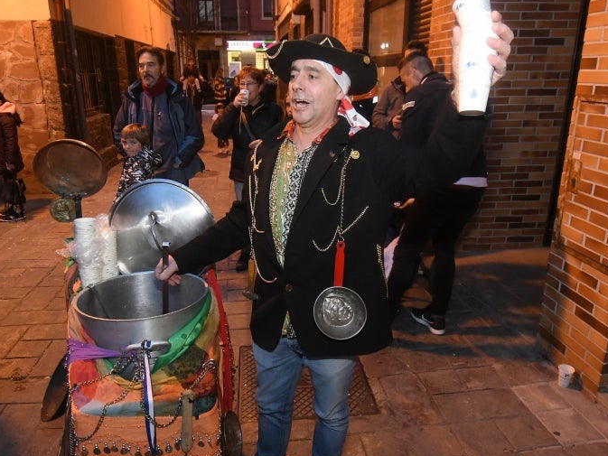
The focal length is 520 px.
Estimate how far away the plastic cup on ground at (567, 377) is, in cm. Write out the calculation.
Edges: (566, 364), (566, 387)
True span parallel to the image plane ≈ 15.1 cm
Apparent span = 387 - 364 = 23 px
Distance from the camera = focal length · true span / apparent span = 520 · 15.1 / 23 = 341.4 cm
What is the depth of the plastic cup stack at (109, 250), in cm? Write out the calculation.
Edges: (109, 227), (110, 278)
True span parallel to the image plane ≈ 24.1 cm
Apparent span = √((110 - 109)² + (278 - 227)²) = 51 px
Distance from the camera = focal length · true span / apparent span = 520 · 24.1 / 51 = 245.7 cm
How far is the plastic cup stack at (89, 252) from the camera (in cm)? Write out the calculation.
Edges: (83, 217), (90, 286)
True span parallel to the image plane ≈ 32.0 cm
Apparent span = √((90 - 83)² + (286 - 217)²) = 69 px
Distance from the camera = focal length · true span / apparent span = 520 · 32.0 / 69 = 241.2 cm
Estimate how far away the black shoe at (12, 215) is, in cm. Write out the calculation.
Edges: (0, 216), (25, 216)
True span parallel to the image plane ≈ 37.2 cm
Apparent span = 25 - 0 = 25 px
Distance from the camera = focal length · true span / apparent span = 520 · 37.2 / 25 = 773.8 cm
